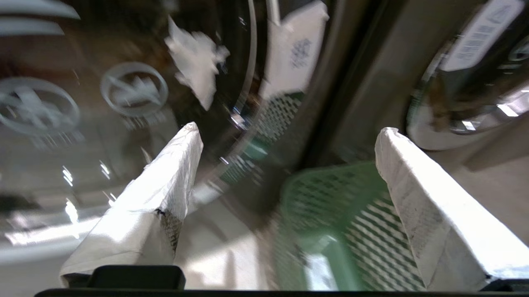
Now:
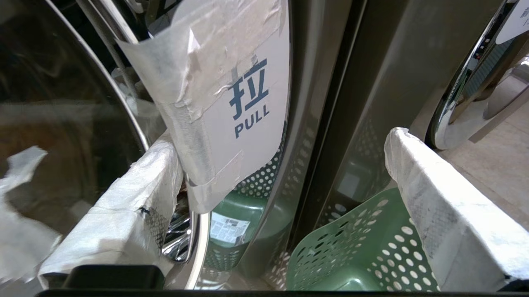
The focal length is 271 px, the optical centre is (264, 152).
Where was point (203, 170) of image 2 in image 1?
[272, 78]
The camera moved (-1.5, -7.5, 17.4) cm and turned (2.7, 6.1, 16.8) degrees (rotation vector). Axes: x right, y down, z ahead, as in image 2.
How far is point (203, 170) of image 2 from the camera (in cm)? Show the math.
In image 1: (272, 78)
Lens distortion: small
Corrected for the turn = (272, 78) rotated by (-2.7, -6.1, -16.8) degrees = (224, 96)
Parallax in y = 96 - 170 = -74 px
Pixels from centre = 96 - 152 = -56 px
Depth = (focal length * move down - pixels from centre * move ahead) / parallax = (271 * (-7.5) - (-56) * 17.4) / (-74) = (-2032.5 - (-974.4)) / (-74) = -1058.1 / (-74) = 14.3 cm
